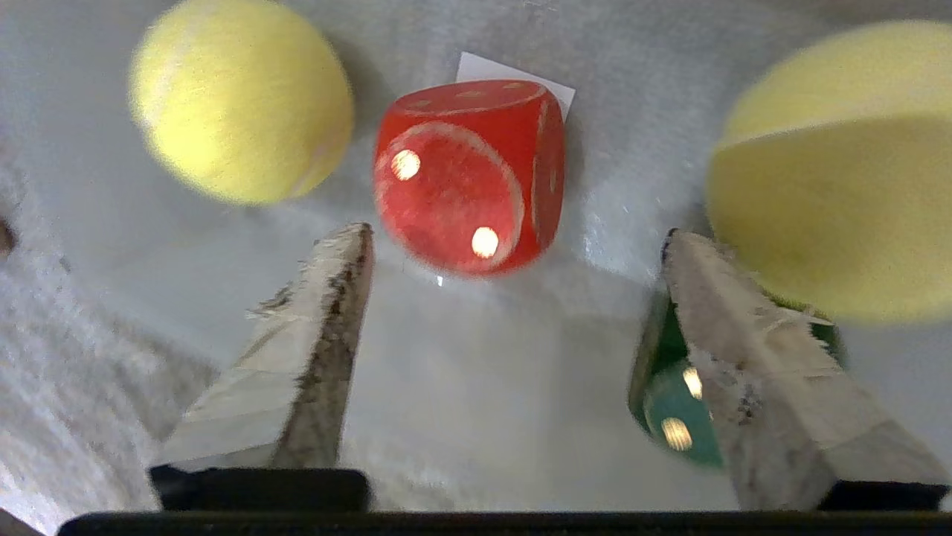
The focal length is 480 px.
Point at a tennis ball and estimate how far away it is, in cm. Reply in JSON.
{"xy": [831, 168], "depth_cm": 10.3}
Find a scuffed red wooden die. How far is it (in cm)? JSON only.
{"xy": [471, 142], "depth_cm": 12.5}
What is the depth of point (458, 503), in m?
0.313
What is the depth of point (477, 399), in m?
0.264
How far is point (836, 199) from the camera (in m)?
0.105
